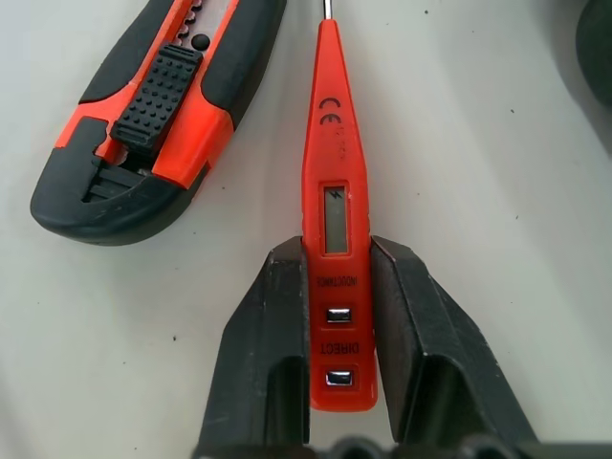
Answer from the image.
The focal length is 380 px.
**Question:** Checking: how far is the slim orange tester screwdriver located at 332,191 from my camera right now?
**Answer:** 0.093 metres

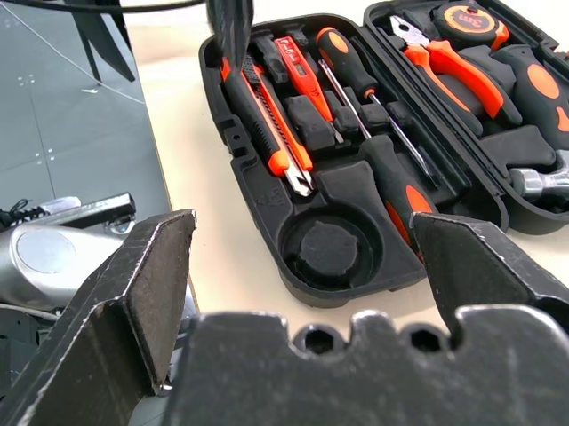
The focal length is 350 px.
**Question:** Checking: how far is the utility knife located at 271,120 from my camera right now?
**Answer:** 0.246 metres

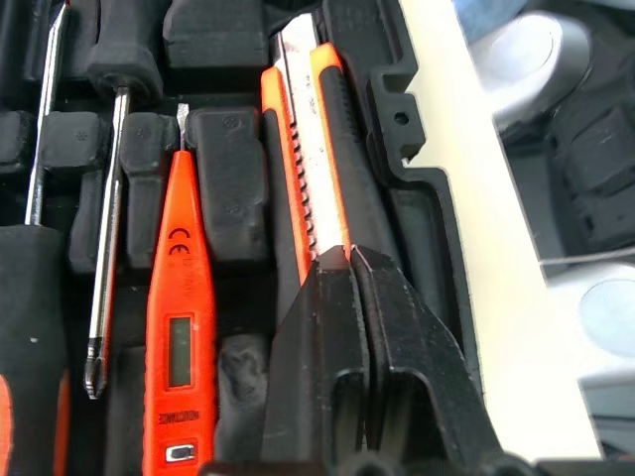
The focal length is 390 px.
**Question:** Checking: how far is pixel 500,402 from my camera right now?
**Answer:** 0.125 metres

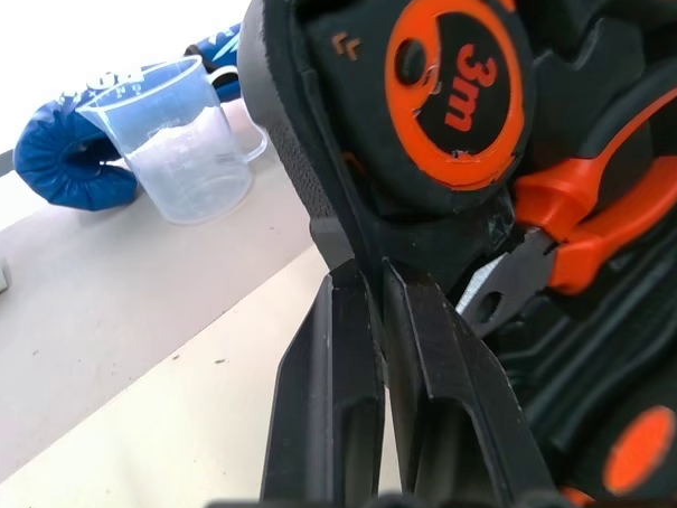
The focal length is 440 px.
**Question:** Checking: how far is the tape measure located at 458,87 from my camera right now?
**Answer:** 0.098 metres

